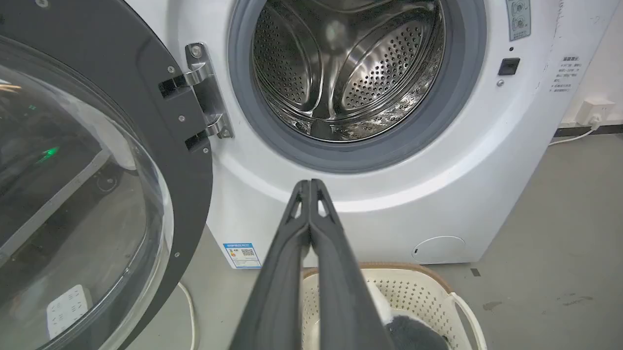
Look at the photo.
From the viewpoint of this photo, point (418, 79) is 39.2 cm away.
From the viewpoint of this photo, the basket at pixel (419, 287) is 46.5 cm away.
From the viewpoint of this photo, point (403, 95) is 41.5 cm away.
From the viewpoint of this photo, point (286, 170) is 43.3 cm away.
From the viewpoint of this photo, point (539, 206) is 70.5 cm away.
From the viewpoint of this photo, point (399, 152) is 39.8 cm away.
